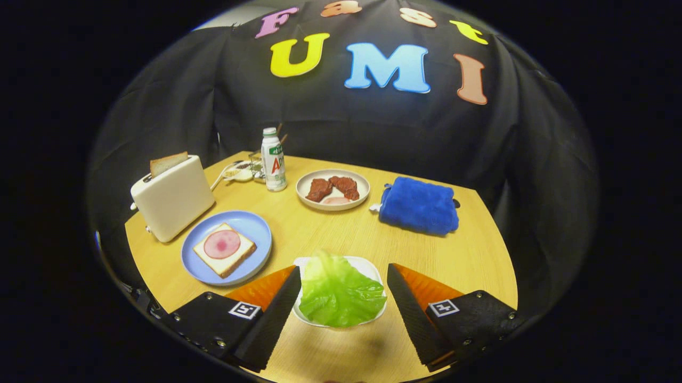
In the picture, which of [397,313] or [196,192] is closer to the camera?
[397,313]

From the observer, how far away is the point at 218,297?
62 mm

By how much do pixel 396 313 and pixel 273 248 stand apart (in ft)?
0.83

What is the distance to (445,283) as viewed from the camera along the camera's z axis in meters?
0.24

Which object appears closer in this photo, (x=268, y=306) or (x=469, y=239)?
(x=268, y=306)

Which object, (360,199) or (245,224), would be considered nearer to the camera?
(245,224)

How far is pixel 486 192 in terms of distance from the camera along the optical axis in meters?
0.73

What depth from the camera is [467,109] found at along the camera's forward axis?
0.52 metres

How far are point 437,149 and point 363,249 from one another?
635 mm

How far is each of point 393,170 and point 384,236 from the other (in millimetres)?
512

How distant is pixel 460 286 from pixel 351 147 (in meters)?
0.72

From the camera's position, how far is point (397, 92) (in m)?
0.57

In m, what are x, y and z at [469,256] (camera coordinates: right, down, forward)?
(0.272, 0.146, 0.293)

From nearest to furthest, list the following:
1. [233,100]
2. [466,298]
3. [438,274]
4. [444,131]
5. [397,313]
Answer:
[466,298], [397,313], [438,274], [444,131], [233,100]

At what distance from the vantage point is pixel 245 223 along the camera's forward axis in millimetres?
343

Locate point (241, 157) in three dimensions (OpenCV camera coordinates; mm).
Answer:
(-572, -259, 806)

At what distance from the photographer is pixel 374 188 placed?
22.11 inches

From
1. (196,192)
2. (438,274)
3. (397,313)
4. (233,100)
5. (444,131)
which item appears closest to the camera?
(397,313)

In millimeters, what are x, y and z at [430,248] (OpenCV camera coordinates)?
(178, 122, 325)

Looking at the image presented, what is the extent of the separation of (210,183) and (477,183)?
4.020ft

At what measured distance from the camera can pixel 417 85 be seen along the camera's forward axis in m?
0.53

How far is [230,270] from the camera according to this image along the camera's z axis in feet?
0.74

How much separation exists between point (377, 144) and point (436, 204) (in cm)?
46.9
